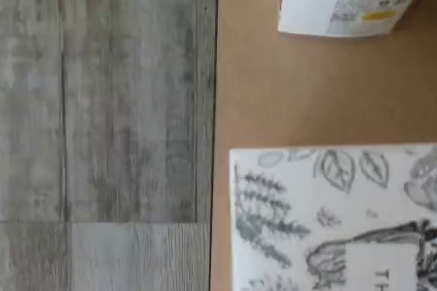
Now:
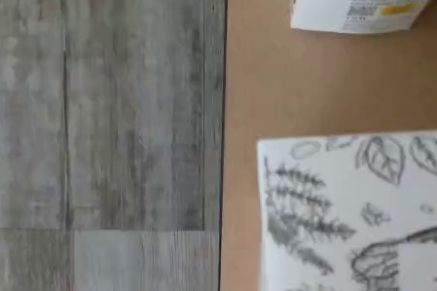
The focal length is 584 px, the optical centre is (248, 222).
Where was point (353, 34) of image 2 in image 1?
[337, 38]
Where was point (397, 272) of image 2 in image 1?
[344, 267]
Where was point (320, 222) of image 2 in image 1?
[281, 222]
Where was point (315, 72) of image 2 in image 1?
[300, 74]
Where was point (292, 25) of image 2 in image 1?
[279, 29]
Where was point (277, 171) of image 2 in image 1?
[246, 177]
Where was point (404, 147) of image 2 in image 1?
[354, 160]
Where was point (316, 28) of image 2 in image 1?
[301, 32]
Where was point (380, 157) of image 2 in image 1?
[334, 168]
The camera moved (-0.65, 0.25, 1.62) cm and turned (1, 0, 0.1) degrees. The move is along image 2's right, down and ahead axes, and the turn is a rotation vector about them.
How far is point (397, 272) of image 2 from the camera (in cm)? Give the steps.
In image 1: (344, 267)
Lens distortion: small
Corrected for the turn = (344, 267) rotated by (-1, 0, -0.1) degrees = (344, 277)
Disparity in x = 344 - 397 = -53 px
Pixels from centre = 344 - 248 = 96 px
Depth = (focal length · move right - pixels from centre · move ahead) / disparity = (584 · (-0.65) - 96 · 1.62) / (-53) = (-379.6 - 155.52) / (-53) = -535.12 / (-53) = 10.1 cm
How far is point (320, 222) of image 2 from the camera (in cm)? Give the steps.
In image 1: (281, 222)
Lens distortion: small
Corrected for the turn = (281, 222) rotated by (-1, 0, -0.1) degrees = (281, 232)
Disparity in x = 281 - 320 = -39 px
Pixels from centre = 281 - 248 = 33 px
Depth = (focal length · move right - pixels from centre · move ahead) / disparity = (584 · (-0.65) - 33 · 1.62) / (-39) = (-379.6 - 53.46) / (-39) = -433.06 / (-39) = 11.1 cm
